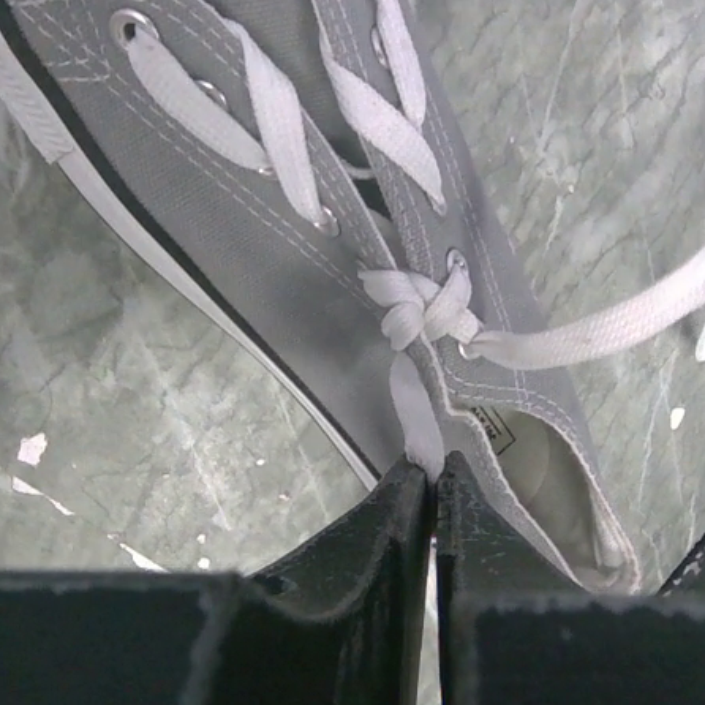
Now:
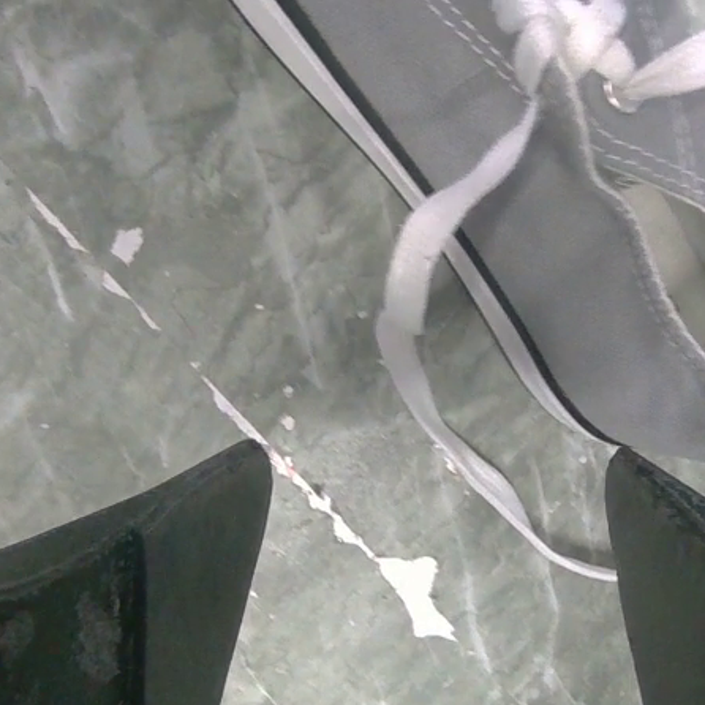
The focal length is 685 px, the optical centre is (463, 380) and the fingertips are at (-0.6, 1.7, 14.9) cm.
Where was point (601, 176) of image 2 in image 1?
[456, 408]
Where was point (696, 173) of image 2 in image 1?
[527, 389]
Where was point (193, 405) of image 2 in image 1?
[115, 569]
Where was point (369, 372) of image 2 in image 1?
[271, 506]
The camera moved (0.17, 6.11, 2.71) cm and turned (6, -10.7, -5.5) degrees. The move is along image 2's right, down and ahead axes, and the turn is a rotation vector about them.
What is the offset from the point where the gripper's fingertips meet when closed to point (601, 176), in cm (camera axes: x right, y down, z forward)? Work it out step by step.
Match in image 1: (456, 408)
Lens distortion: small
With the camera's turn undone = (456, 408) rotated by (-6, 10.7, 5.5) degrees = (579, 487)
Disparity in y = 487 − 176 = 311 px
Pixels from centre = 487 − 380 = 107 px
Depth = (focal length × move down − pixels from centre × move ahead) / disparity = (685 × 6.11 − 107 × 2.71) / 311 = (4185.35 − 289.97) / 311 = 3895.38 / 311 = 12.5 cm
Right of the camera = (x − centre x) × depth / focal length = (601 − 463) × 12.5 / 685 = 2.5 cm
Down from the camera = (y − centre y) × depth / focal length = (176 − 380) × 12.5 / 685 = -3.7 cm
From the fingertips = (right, down, depth) − fingertips = (2.5, -3.7, 12.5) − (-0.6, 1.7, 14.9) = (3.1, -5.4, -2.4) cm
Is that point where the fingertips would close? no
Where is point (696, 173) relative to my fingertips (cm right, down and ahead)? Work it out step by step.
Match in image 1: (527, 389)
Lens distortion: small
With the camera's turn undone = (527, 389) rotated by (-6, 10.7, 5.5) degrees = (656, 476)
Disparity in y = 476 − 173 = 303 px
Pixels from centre = 476 − 380 = 96 px
Depth = (focal length × move down − pixels from centre × move ahead) / disparity = (685 × 6.11 − 96 × 2.71) / 303 = (4185.35 − 260.16) / 303 = 3925.19 / 303 = 13.0 cm
Right of the camera = (x − centre x) × depth / focal length = (696 − 463) × 13.0 / 685 = 4.4 cm
Down from the camera = (y − centre y) × depth / focal length = (173 − 380) × 13.0 / 685 = -3.9 cm
From the fingertips = (right, down, depth) − fingertips = (4.4, -3.9, 13.0) − (-0.6, 1.7, 14.9) = (5.0, -5.6, -1.9) cm
Is that point where the fingertips would close? no
